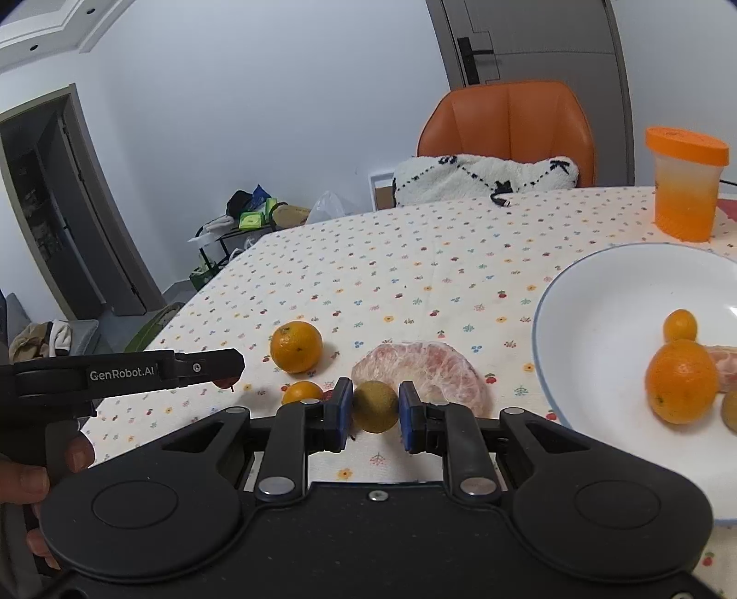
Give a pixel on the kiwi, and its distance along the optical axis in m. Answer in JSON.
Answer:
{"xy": [374, 406], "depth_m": 0.127}

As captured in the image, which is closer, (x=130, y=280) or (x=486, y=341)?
(x=486, y=341)

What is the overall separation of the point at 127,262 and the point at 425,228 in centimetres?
269.8

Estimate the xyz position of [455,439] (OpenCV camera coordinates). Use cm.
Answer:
(1.8, 3.2, 7.7)

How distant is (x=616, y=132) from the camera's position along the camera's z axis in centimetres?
119.6

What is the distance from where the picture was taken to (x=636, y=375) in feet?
0.505

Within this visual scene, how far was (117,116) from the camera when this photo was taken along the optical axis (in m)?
1.667

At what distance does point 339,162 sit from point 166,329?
1504mm

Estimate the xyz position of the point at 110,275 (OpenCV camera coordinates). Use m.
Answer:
(-2.267, -0.253, 2.264)

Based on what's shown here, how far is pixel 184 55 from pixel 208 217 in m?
1.112

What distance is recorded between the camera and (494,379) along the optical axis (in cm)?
19.5

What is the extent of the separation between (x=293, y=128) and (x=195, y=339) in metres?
1.602

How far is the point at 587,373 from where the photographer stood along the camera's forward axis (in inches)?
6.49

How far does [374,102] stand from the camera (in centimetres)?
144.7

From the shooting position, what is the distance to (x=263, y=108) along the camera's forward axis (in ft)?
5.087

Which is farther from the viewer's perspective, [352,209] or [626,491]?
[352,209]

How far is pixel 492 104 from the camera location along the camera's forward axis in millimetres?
762

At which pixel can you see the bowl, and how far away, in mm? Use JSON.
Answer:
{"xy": [594, 295], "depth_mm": 193}

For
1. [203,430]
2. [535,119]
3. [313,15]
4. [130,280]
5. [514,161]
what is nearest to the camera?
[203,430]
